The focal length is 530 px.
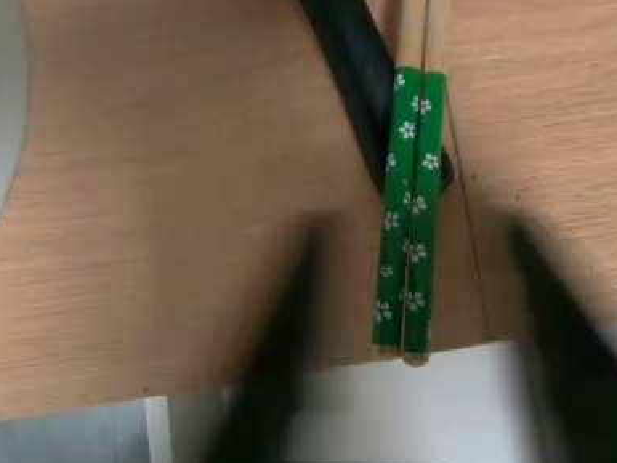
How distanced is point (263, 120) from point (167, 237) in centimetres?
4.5

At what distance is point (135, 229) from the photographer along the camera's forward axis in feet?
0.542

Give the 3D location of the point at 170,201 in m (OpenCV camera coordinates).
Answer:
(-0.040, -0.009, 0.164)

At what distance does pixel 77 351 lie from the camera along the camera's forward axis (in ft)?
0.549

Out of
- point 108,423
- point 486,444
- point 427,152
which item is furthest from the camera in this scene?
point 108,423

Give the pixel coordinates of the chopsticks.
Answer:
[406,201]

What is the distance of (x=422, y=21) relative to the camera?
14.7cm

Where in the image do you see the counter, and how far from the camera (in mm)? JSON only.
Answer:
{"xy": [156, 186], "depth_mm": 165}

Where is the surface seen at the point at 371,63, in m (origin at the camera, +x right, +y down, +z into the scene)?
(0.018, -0.047, 0.147)

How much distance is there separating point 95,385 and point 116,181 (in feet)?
0.201

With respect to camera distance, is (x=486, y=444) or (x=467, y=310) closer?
(x=467, y=310)

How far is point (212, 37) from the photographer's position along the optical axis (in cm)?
16.6

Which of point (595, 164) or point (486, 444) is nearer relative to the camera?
point (595, 164)

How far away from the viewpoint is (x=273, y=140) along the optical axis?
16.1cm

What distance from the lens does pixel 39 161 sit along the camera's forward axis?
170mm

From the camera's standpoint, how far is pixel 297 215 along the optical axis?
6.20 inches

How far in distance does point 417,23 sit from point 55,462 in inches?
41.12

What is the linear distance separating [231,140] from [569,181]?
0.335ft

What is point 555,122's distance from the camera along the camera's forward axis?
15.0 centimetres
